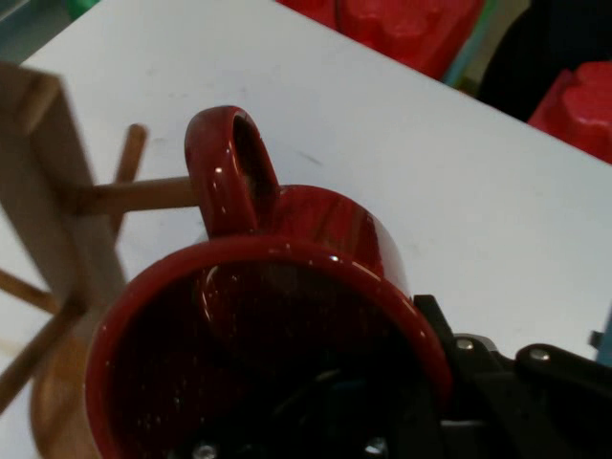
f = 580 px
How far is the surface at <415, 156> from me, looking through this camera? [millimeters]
577

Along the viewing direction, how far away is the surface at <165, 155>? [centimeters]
54.0

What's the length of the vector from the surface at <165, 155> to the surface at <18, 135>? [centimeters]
39.4

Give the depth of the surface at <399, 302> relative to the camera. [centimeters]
12.8

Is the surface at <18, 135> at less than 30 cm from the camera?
Yes.

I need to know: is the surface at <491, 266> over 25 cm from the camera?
Yes.

